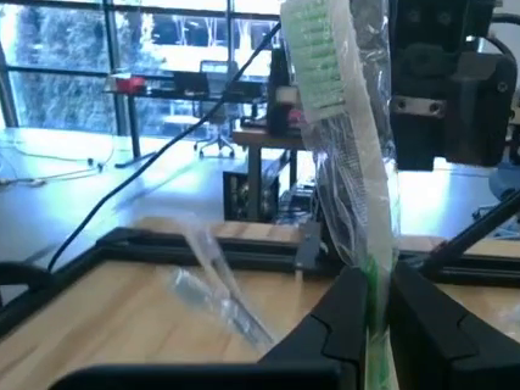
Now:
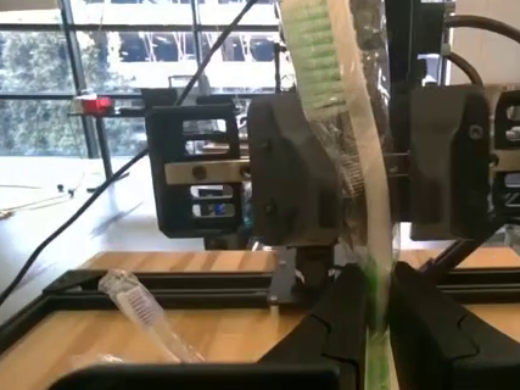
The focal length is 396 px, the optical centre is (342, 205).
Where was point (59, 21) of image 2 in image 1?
[97, 0]
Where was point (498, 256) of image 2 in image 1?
[508, 247]
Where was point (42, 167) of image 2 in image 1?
[73, 141]
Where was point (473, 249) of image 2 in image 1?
[486, 233]
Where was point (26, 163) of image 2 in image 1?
[59, 136]
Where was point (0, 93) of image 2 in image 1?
[38, 67]
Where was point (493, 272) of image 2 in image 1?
[502, 260]
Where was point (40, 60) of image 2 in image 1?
[76, 37]
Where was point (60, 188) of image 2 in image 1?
[90, 161]
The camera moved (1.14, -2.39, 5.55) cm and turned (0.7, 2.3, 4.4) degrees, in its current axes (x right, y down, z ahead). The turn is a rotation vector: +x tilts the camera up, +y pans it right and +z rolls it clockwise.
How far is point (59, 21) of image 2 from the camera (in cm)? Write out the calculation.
Same point in image 1: (97, 0)
Lens distortion: small
Corrected for the turn = (97, 0) rotated by (-0.7, -2.3, -4.4) degrees = (61, 21)
Parallax in x = 61 − 59 = 2 px, too small to triangulate
Depth by eye ≈ 388.1 cm
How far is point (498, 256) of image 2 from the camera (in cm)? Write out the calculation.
Same point in image 1: (508, 247)
Lens distortion: small
Corrected for the turn = (508, 247) rotated by (-0.7, -2.3, -4.4) degrees = (493, 239)
Parallax in y = 239 − 256 = -17 px
Pixels from centre = 239 − 205 = 34 px
Depth = (focal length × move down − pixels from centre × move ahead) ÷ parallax = (396 × (-2.39) − 34 × 5.55) ÷ (-17) = (-946.44 − 188.7) ÷ (-17) = -1135.14 ÷ (-17) = 66.8 cm
